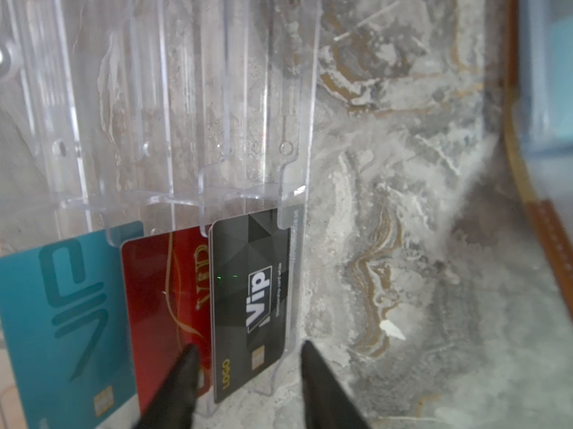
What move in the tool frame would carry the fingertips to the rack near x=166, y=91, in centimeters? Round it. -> Left by 5 cm; up by 8 cm; forward by 11 cm
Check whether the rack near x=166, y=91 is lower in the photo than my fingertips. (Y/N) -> N
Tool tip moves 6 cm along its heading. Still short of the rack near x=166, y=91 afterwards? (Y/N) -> Y
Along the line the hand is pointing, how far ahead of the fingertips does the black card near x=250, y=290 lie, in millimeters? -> 32 mm
